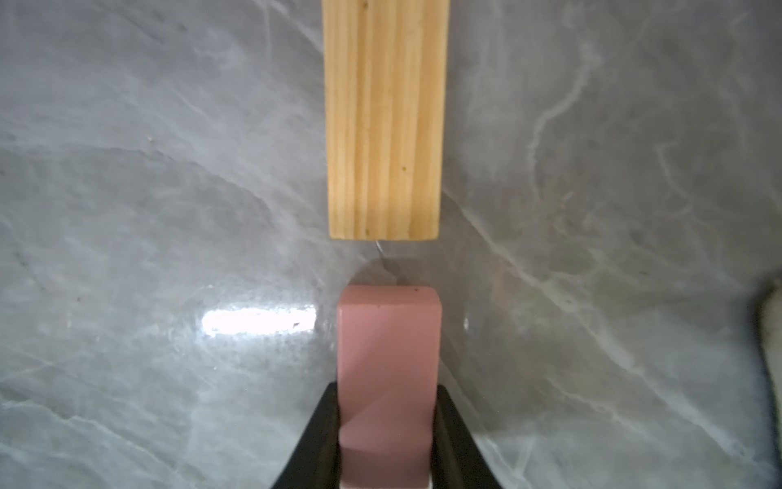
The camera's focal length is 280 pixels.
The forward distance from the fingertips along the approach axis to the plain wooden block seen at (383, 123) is 10 millimetres.
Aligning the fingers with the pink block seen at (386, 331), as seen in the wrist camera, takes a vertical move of 33 millimetres up.
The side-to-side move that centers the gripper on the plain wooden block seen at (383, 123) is 2 millimetres left.
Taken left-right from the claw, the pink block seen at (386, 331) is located 1 millimetre left.
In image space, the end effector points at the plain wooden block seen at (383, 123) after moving up.
